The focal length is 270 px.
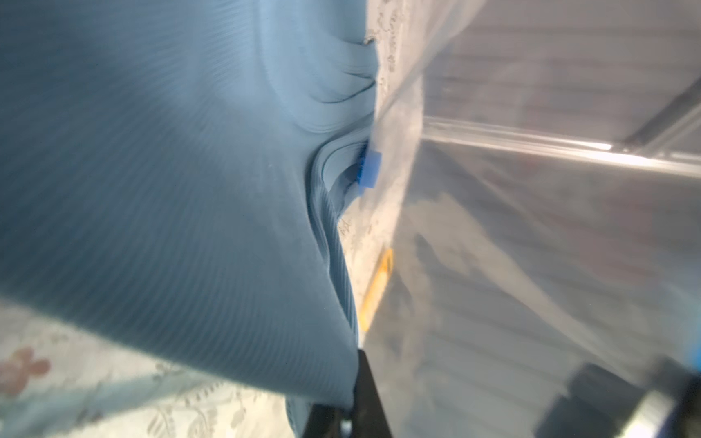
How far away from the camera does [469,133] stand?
696 mm

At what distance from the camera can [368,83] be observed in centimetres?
24.6

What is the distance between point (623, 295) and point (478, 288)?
25.3 centimetres

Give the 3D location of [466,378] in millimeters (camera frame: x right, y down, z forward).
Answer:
(227, 293, 557)

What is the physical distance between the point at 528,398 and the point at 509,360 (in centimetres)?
6.2

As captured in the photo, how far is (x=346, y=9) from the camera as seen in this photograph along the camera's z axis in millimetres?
181

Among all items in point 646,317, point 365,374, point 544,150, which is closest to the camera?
point 365,374

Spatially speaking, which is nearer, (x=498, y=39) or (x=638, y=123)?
(x=498, y=39)

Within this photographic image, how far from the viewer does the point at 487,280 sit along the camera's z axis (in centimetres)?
59.9

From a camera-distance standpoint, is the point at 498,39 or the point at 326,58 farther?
the point at 498,39

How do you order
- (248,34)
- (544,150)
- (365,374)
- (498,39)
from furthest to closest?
1. (544,150)
2. (498,39)
3. (248,34)
4. (365,374)

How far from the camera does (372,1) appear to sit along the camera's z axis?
23.3 centimetres

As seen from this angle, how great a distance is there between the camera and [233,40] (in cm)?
9.9

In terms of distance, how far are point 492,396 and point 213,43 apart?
66.2 cm

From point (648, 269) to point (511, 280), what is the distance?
0.24 m

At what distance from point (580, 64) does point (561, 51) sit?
0.139 feet

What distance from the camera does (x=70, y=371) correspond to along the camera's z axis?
0.09m

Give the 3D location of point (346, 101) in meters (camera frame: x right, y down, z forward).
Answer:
(-0.003, -0.087, 0.213)

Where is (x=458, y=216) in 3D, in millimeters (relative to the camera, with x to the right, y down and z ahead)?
(253, -6, 654)

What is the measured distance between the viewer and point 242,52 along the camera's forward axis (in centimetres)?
10.6

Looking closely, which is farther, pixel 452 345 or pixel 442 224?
pixel 442 224

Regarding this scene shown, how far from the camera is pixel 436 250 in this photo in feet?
2.11

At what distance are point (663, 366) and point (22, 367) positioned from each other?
247 millimetres
